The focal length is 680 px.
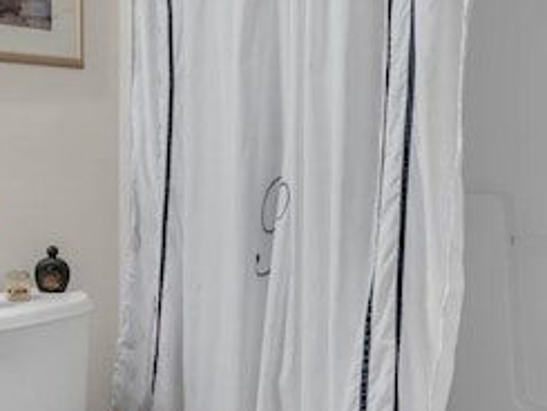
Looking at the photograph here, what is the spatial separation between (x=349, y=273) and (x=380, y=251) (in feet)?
0.37

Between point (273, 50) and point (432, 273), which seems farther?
point (273, 50)

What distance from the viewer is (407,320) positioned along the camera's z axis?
1.47m

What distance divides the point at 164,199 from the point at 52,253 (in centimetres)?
35

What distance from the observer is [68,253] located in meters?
1.89

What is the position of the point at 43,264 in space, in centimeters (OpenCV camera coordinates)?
(-62, 16, 176)

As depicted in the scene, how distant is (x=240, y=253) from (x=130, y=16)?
808 millimetres

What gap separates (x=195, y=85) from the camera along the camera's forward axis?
5.96 feet

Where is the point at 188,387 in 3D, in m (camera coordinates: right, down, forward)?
(-0.24, 0.49, 1.86)

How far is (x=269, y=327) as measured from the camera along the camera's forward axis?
1.67 m

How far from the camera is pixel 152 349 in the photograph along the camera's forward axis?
1.94 metres

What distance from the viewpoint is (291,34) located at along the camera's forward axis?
5.28 feet

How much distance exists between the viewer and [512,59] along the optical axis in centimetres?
198

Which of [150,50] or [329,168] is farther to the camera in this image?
[150,50]

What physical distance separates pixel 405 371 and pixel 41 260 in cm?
97

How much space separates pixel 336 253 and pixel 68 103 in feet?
2.88

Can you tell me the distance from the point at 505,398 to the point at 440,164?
88cm

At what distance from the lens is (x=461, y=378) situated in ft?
6.73

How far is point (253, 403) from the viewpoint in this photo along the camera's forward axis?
1.76 meters

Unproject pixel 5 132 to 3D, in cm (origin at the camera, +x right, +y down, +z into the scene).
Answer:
(-72, -20, 171)
